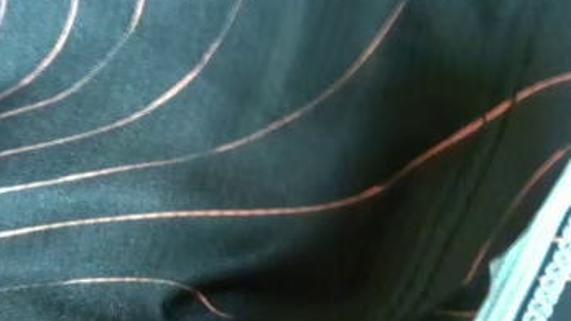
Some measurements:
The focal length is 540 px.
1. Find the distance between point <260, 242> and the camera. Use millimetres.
100 mm.
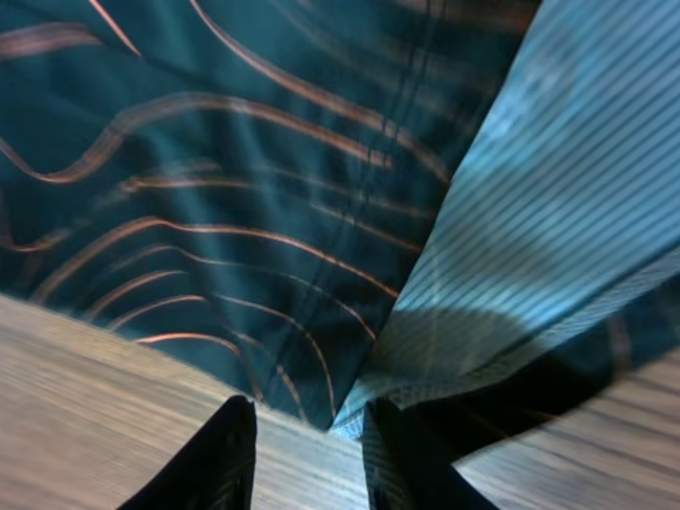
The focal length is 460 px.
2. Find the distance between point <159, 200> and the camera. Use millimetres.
132 mm.
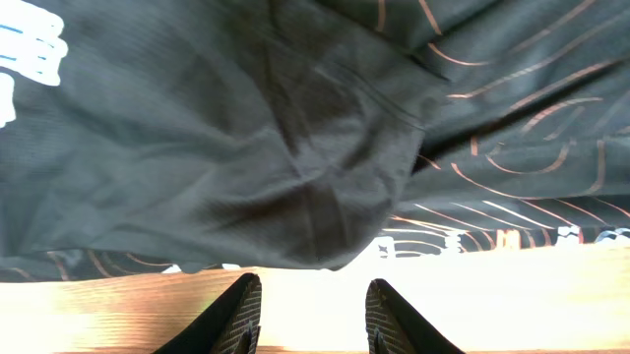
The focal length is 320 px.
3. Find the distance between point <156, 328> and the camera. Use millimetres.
286 mm.
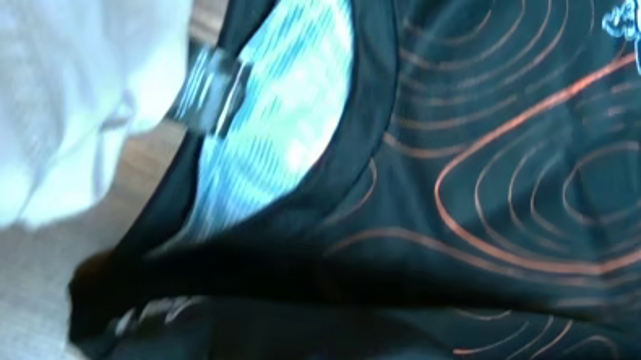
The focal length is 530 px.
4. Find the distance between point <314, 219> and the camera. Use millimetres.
216 mm.
